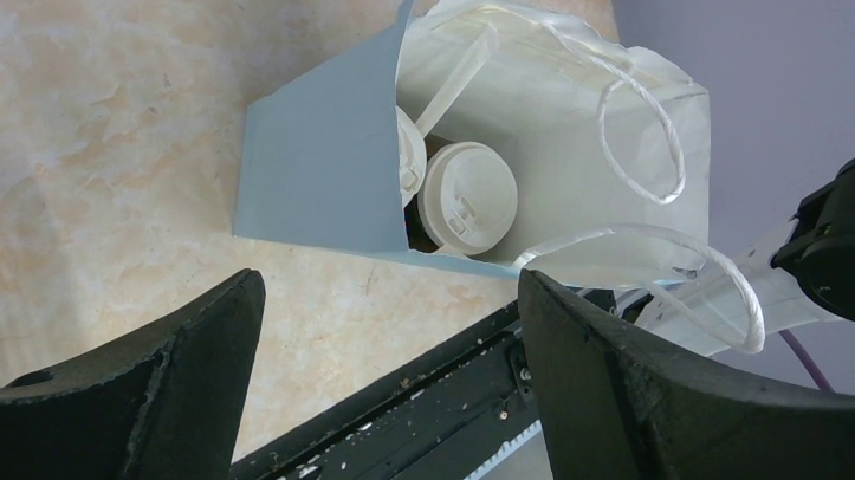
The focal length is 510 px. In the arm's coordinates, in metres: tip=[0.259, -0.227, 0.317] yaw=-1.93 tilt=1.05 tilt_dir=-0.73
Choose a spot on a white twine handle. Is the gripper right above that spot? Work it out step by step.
White twine handle: at (751, 345)
Where the gripper would land: (186, 263)
Gap right in the image ~ 0.356 m
Gap up in the image ~ -0.062 m
Image right, in the arm's axes = (cos(yaw), sin(yaw)) = (cos(-1.93), sin(-1.93)) = (-0.352, -0.936)
Image up, in the arm's axes = (-sin(yaw), cos(yaw)) = (0.936, -0.352)
Move = gap right * image right + gap up * image up = 0.356 * (-0.352, -0.936) + (-0.062) * (0.936, -0.352) = (-0.183, -0.311) m
Goal = tip + move = (0.259, -0.227) + (-0.183, -0.311) = (0.076, -0.538) m
Distance to move = sqrt((-0.183)**2 + (-0.311)**2) = 0.361 m
Lined up (within 0.02 m)? 0.361 >= 0.02, so no
